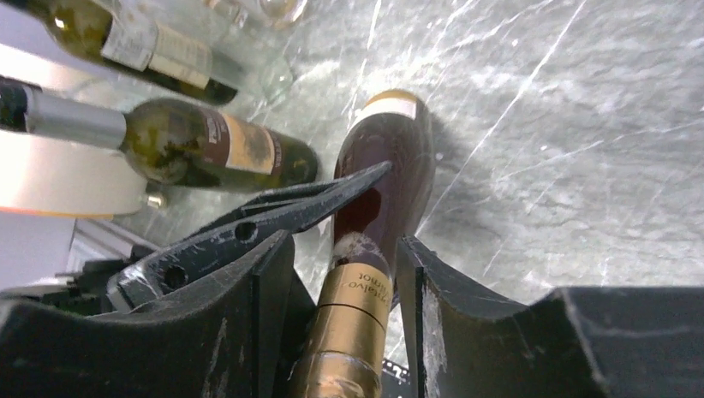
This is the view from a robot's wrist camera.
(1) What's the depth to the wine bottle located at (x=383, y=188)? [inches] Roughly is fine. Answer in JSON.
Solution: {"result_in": 8}
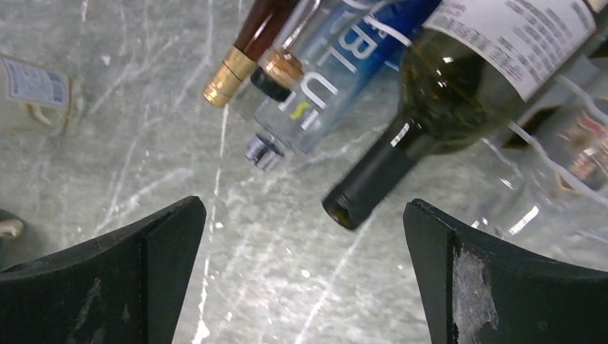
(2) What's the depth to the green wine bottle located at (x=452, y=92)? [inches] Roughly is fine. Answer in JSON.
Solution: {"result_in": 7}
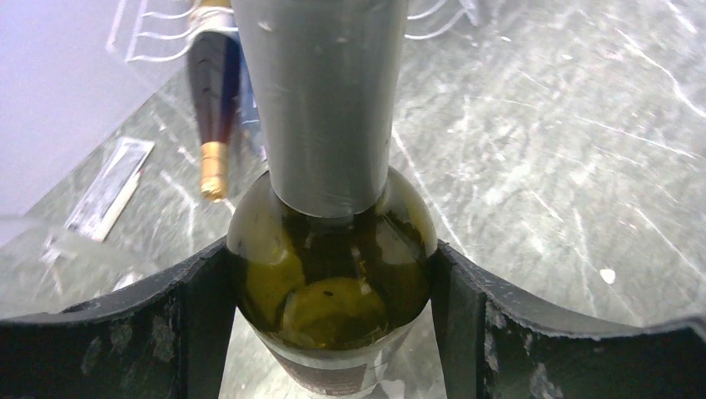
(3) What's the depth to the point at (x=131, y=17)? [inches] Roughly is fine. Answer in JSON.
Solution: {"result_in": 20}
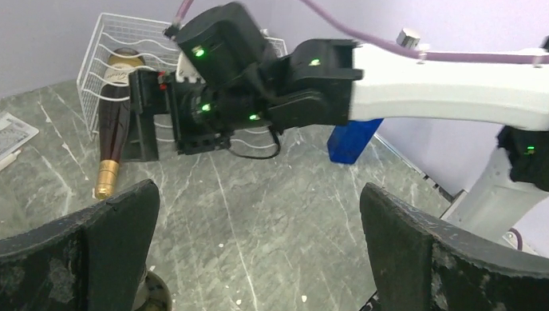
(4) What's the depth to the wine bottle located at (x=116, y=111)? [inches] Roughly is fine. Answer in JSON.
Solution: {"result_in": 24}
